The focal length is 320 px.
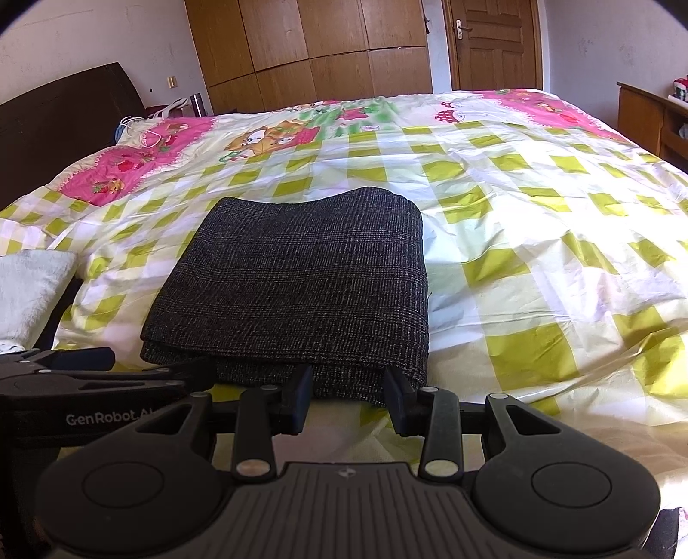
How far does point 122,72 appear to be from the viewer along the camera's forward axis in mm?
1010

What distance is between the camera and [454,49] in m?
2.035

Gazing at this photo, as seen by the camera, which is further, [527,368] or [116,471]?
[527,368]

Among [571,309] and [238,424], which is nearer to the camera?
[238,424]

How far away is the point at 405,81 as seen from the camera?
1.911m

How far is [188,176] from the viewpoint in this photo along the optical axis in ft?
2.084

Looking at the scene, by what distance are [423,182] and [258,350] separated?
321 mm

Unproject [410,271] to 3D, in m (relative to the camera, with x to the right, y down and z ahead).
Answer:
(0.047, -0.020, 0.233)

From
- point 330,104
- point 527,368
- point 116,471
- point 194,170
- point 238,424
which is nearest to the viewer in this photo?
point 116,471

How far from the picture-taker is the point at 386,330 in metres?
0.191

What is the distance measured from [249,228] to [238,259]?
4.6 cm

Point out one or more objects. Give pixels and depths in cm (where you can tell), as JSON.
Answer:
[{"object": "door", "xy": [490, 43], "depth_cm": 193.5}, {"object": "checked bedspread", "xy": [516, 207], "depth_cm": 31.1}, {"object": "dark grey pants", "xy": [297, 284], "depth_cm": 23.9}, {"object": "dark headboard", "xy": [65, 112]}, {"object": "white towel", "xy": [30, 288]}]

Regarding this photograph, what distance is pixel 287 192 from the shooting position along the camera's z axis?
432 mm

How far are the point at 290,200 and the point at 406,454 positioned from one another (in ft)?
1.131

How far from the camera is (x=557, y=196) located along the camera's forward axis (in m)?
0.323

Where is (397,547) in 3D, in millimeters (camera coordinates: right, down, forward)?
(8, 38, 38)

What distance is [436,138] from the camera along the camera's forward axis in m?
0.535

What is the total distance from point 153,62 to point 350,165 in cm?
192.5
